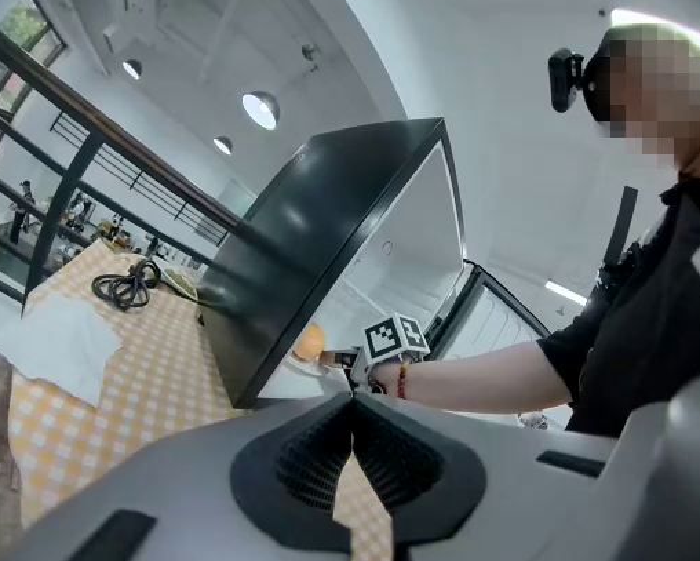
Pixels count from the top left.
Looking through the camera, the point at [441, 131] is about 25.0 cm away.
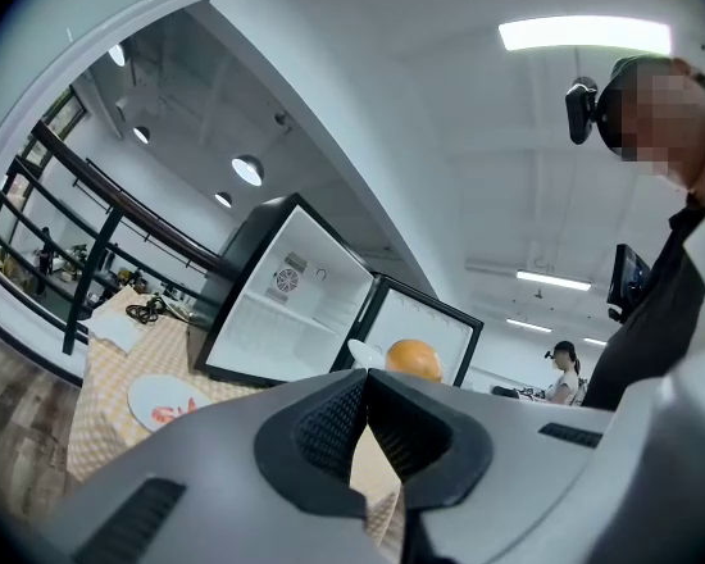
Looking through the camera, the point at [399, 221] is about 198.2 cm away.
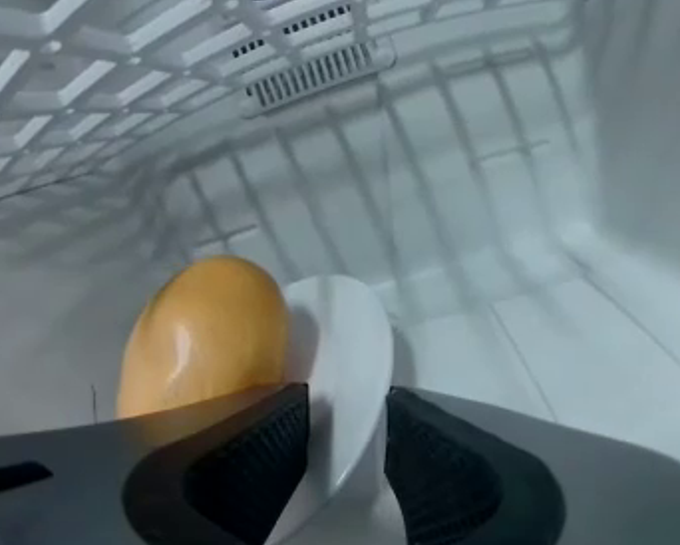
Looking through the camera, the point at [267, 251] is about 21.3 cm away.
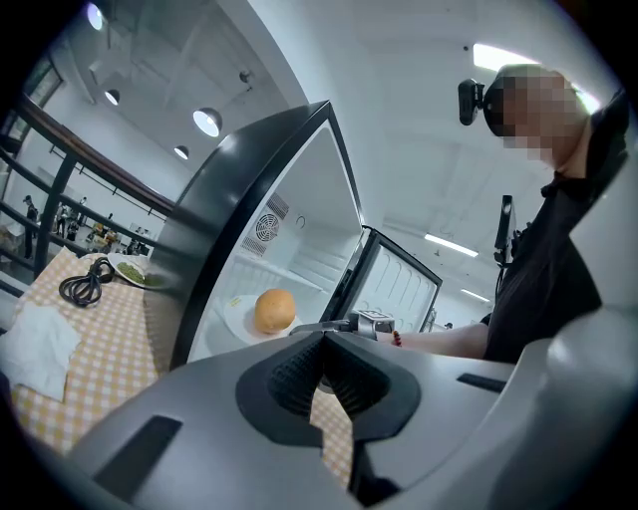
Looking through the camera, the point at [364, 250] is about 48.6 cm away.
